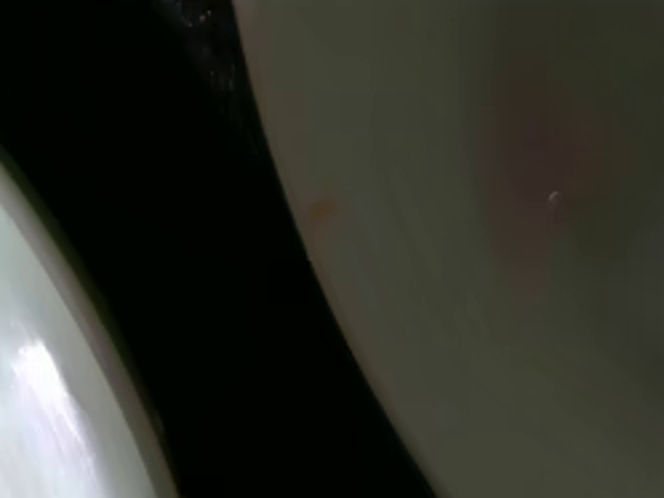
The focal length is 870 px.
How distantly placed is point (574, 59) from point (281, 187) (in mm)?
26

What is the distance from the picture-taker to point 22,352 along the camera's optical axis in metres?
0.084

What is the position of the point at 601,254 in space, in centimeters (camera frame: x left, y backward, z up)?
(-2.3, -8.1, -0.1)

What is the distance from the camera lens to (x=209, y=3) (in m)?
0.078

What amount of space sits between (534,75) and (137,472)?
0.176 feet

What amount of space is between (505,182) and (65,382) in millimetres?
46

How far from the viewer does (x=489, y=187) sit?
0.257 ft

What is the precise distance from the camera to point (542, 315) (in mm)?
81

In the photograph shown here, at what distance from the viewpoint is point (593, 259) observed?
81 mm

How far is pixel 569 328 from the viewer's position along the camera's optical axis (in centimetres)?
8.1

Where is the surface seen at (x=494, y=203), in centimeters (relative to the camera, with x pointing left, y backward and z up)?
(-1.4, -7.9, 0.4)

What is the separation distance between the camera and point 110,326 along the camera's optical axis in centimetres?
8.4

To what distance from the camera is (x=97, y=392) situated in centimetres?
8.5

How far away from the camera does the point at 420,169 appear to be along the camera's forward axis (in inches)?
3.04

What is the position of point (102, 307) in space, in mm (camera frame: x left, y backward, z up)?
(23, -83, -6)
